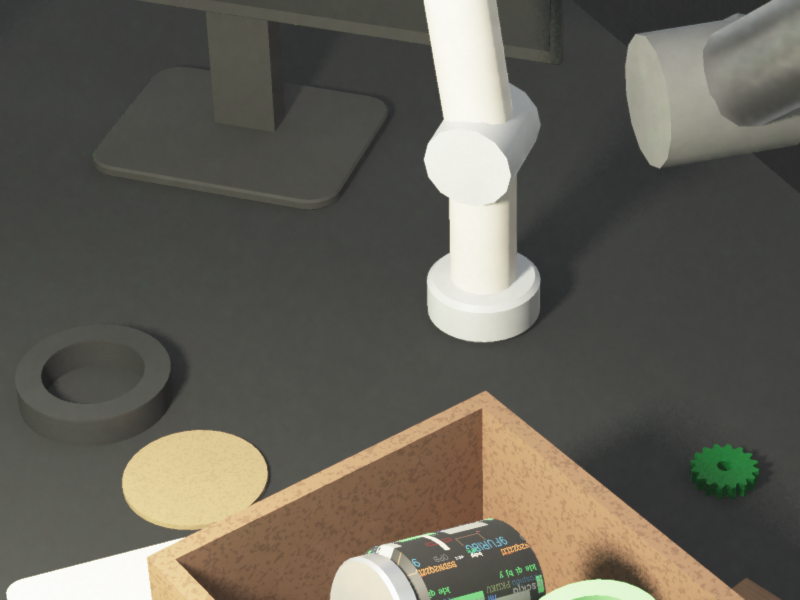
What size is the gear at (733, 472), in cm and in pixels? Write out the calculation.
True size ≈ 4.7 cm
Endpoints: (690, 472), (758, 472)
Size in pixels = 758 - 690 = 68 px
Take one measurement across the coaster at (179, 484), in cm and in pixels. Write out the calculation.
True size ≈ 10.2 cm
Endpoints: (131, 507), (255, 448)
Size in pixels = √((255 - 131)² + (507 - 448)²) = 137 px
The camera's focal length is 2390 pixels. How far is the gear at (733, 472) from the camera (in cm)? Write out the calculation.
Depth = focal length × true size / size in pixels = 2390 × 4.7 / 68 = 165.2 cm
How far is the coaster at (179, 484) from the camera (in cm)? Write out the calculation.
Depth = focal length × true size / size in pixels = 2390 × 10.2 / 137 = 177.9 cm
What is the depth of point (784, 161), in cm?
281.8
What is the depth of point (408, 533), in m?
1.570
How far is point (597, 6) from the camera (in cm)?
312.6
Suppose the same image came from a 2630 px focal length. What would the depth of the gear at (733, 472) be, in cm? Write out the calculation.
Depth = focal length × true size / size in pixels = 2630 × 4.7 / 68 = 181.8 cm
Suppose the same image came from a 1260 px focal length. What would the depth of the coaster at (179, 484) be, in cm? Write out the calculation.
Depth = focal length × true size / size in pixels = 1260 × 10.2 / 137 = 93.8 cm
